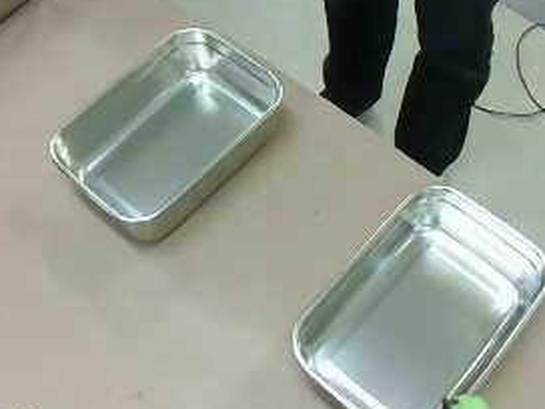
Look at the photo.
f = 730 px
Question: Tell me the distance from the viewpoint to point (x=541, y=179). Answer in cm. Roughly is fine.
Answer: 164cm.

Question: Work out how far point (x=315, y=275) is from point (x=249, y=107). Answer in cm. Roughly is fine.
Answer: 17cm.

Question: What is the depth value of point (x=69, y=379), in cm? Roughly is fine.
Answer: 54cm.

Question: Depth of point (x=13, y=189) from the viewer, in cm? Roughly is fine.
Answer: 63cm.

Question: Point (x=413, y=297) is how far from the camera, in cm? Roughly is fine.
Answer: 56cm.

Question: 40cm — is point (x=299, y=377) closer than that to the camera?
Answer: No.

